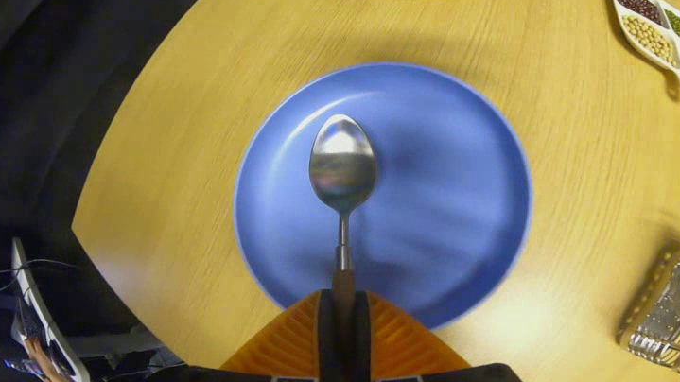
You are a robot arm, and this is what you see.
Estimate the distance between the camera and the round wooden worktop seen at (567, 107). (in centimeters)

Looking through the camera, the round wooden worktop seen at (567, 107) is about 18.9cm away.

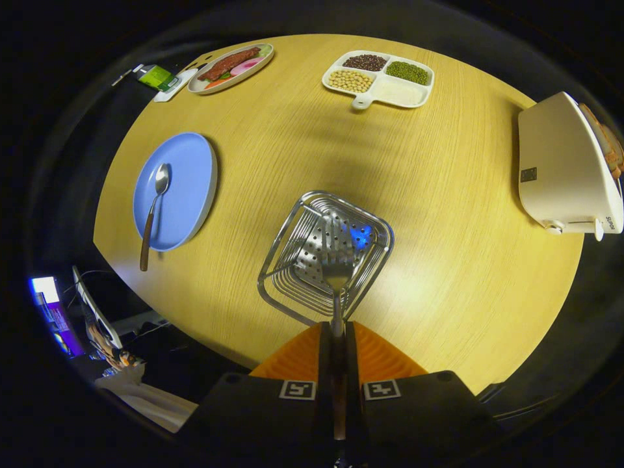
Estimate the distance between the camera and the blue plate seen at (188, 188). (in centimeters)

Looking through the camera, the blue plate seen at (188, 188) is about 28.8cm away.

